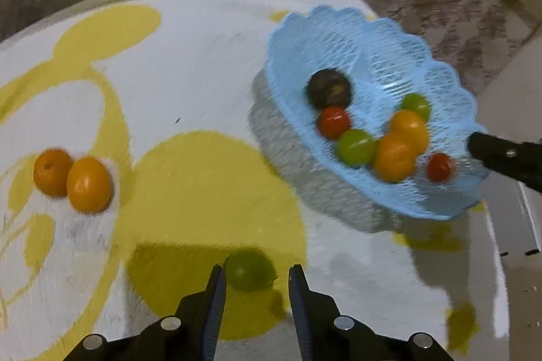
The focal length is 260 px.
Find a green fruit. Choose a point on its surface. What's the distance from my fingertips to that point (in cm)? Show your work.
Where the fingertips would meet: at (256, 274), depth ≈ 13.1 cm
Green fruit: at (250, 269), depth ≈ 16.7 cm
Forward = object depth − fingertip depth = 16.7 − 13.1 = 3.6 cm
Right of the fingertips ≈ -0.4 cm
Down from the fingertips ≈ 0.7 cm
Straight-line distance = √(forward² + right² + down²) = √(3.6² + (-0.4)² + 0.7²) = 3.7 cm
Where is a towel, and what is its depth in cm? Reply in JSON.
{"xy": [195, 64], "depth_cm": 22.3}
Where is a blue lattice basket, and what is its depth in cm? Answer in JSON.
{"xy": [372, 47], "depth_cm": 22.2}
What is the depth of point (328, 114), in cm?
18.8
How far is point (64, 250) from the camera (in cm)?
16.1
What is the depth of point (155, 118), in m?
0.203
